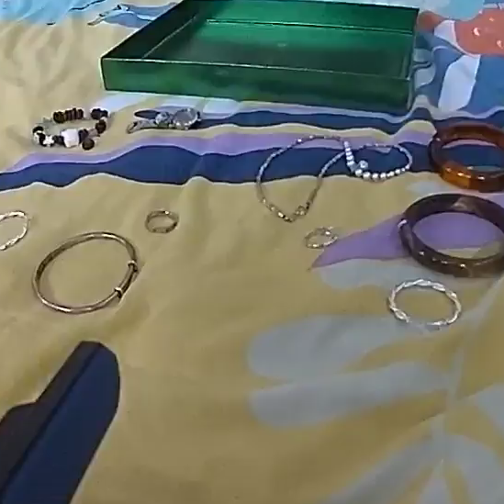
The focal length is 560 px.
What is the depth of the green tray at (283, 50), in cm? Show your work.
Actual size ≈ 31.3 cm
Edge pixels: (128, 38), (411, 61)
Size in the image = sqrt((411 - 128)^2 + (61 - 38)^2) = 284 px
Depth = focal length * actual size / size in the image = 560 * 31.3 / 284 = 61.7 cm
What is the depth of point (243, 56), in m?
0.60
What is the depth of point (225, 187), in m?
0.40
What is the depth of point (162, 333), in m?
0.28
